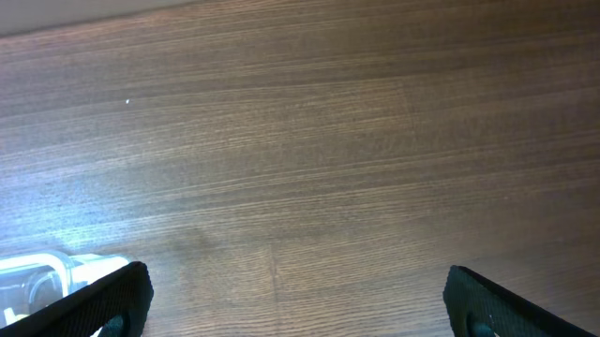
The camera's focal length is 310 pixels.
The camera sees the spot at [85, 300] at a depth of 6.8 cm.
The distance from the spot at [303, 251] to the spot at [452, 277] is 21.8 cm.
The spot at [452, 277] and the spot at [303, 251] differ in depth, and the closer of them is the spot at [452, 277].
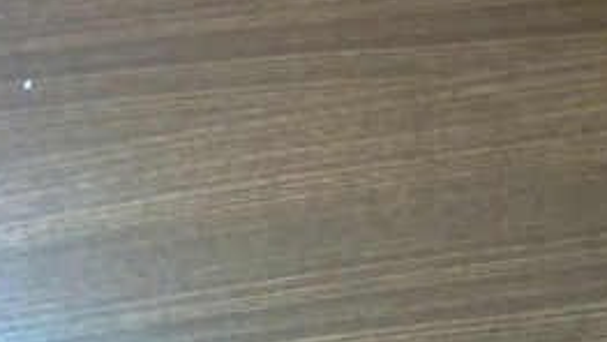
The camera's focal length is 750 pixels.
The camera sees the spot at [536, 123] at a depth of 31.6 cm.
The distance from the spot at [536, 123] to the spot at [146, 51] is 17.6 cm.
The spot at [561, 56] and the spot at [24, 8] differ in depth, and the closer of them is the spot at [561, 56].
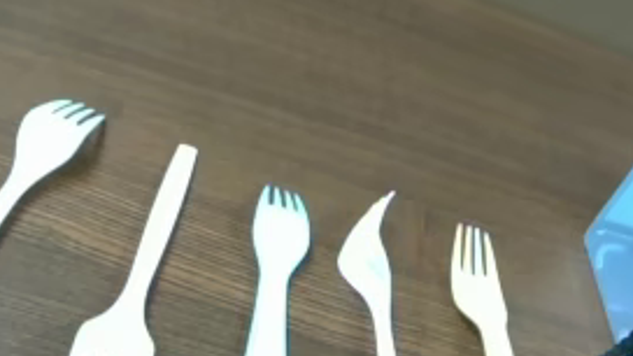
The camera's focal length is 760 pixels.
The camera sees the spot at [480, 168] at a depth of 44.5 cm.
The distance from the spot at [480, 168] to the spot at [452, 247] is 7.7 cm.
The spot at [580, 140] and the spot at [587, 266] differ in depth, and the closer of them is the spot at [587, 266].
